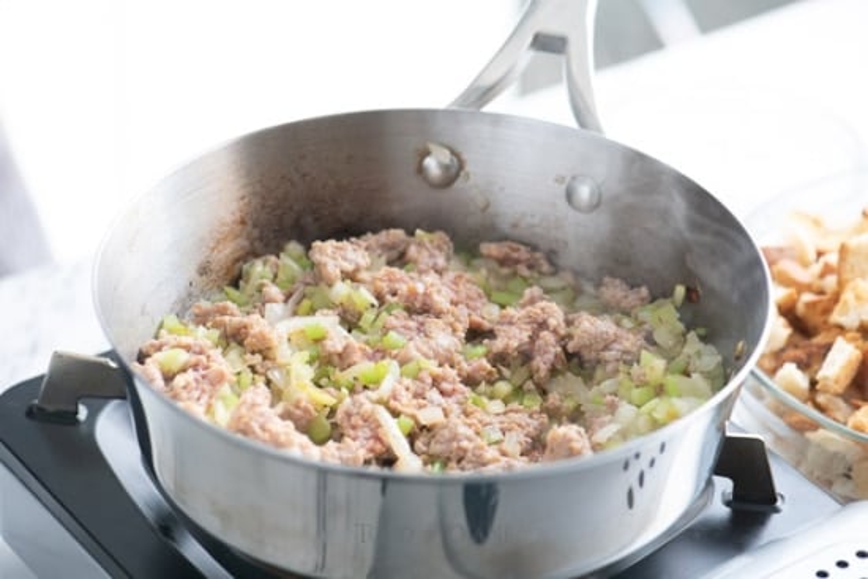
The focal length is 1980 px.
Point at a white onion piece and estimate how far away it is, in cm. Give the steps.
Location: (396, 442)
Opposite edges: (377, 404), (414, 470)
Span in the image = sqrt((414 - 377)^2 + (470 - 404)^2) = 76 px
Actual span: about 2.6 cm
Distance = focal length * actual span / span in the image = 1980 * 2.6 / 76 = 67.7 cm
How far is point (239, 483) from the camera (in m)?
0.621
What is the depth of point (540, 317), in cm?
75.7
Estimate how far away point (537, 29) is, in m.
0.793
